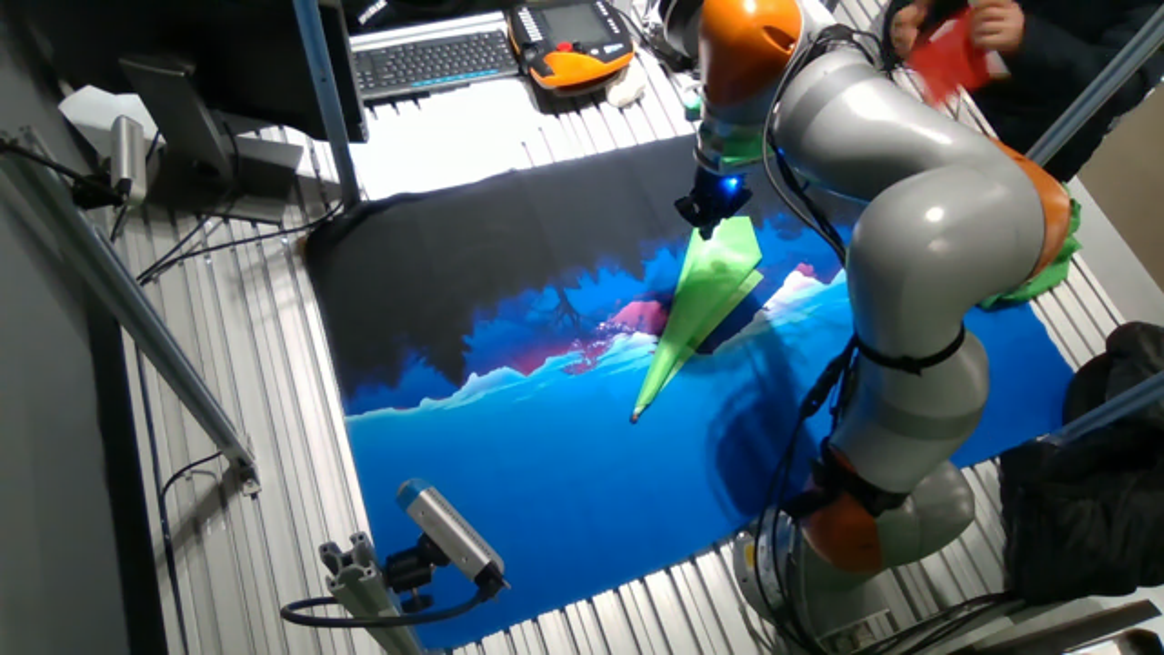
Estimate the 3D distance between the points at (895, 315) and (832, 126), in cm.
22.2
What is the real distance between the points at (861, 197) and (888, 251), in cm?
16.5
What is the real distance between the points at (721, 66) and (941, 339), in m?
0.446
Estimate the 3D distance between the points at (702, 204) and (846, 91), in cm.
41.2
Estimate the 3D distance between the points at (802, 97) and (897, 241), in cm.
23.4
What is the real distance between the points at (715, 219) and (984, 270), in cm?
59.9
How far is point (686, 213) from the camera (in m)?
1.269
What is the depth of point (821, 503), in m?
0.964
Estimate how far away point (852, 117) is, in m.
0.862
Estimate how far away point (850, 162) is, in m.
0.871
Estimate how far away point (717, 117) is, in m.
1.108
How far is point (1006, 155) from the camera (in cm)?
80.7
